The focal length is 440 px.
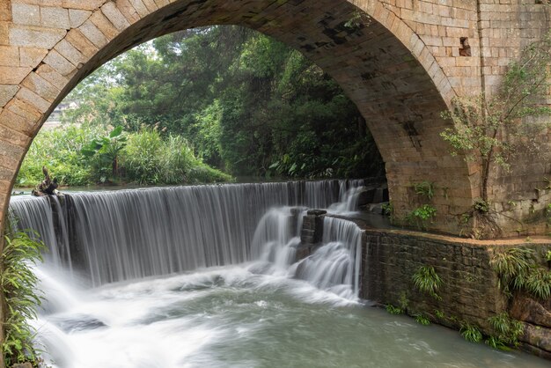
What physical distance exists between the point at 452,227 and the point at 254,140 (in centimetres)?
1221

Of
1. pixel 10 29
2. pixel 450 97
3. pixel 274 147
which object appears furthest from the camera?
pixel 274 147

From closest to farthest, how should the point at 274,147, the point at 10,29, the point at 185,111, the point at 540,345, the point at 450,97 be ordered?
the point at 10,29 → the point at 540,345 → the point at 450,97 → the point at 274,147 → the point at 185,111

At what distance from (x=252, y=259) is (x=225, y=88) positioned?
728cm

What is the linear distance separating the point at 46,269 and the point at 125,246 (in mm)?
1773

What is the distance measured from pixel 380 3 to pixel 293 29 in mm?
1470

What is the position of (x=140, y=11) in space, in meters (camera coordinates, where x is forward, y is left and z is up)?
(4.42, 1.37, 1.75)

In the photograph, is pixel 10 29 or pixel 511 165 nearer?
pixel 10 29

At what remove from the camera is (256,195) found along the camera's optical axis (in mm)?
11492

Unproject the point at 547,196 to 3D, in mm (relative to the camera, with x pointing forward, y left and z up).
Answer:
(7645, -4778, -224)

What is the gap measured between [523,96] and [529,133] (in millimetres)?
756

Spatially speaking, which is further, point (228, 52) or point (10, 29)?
point (228, 52)

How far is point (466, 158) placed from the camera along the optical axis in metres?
7.08

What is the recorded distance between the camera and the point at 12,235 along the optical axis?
14.9 feet

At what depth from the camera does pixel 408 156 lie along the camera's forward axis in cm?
817

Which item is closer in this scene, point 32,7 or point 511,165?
point 32,7

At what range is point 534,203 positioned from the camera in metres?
7.56

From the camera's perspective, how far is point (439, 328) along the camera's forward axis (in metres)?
6.78

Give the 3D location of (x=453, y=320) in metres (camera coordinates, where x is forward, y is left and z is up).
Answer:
(6.66, -2.72, -2.08)

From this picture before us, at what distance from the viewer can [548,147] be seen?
756cm

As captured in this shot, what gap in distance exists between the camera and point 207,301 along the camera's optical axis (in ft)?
27.1

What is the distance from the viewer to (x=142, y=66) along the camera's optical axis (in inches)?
738

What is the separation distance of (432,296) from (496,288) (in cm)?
101
